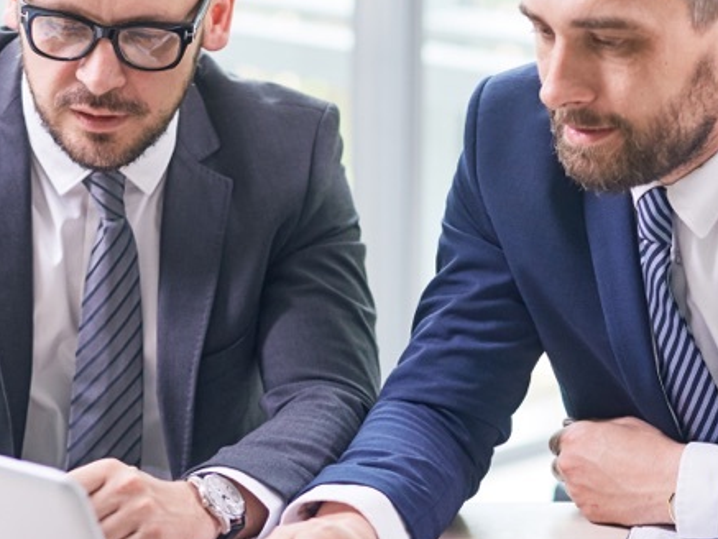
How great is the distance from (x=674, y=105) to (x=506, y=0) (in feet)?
7.17

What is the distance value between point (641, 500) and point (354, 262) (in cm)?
55

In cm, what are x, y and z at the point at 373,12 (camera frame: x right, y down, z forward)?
(3, -53, 401)

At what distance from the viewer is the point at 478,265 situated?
236 cm

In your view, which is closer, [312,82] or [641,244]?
[641,244]

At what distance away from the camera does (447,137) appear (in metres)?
4.28

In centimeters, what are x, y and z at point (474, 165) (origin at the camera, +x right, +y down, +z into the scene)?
(14, -13, 237)

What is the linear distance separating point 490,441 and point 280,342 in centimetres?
29

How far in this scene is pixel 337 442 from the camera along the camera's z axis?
7.24 feet

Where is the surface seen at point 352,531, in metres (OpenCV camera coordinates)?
(-0.01, 0.25, 1.87)

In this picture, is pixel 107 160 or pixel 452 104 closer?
pixel 107 160

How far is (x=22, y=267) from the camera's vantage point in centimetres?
233

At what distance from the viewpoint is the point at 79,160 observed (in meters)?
2.31

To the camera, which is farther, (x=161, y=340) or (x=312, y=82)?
(x=312, y=82)

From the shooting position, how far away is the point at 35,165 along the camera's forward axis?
237 centimetres

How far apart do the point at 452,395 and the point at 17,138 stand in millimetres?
603

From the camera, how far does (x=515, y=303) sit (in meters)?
2.34

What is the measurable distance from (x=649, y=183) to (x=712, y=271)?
150 millimetres

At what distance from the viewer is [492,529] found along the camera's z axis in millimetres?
2117

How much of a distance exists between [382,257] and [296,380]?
176cm

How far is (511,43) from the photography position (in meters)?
4.34
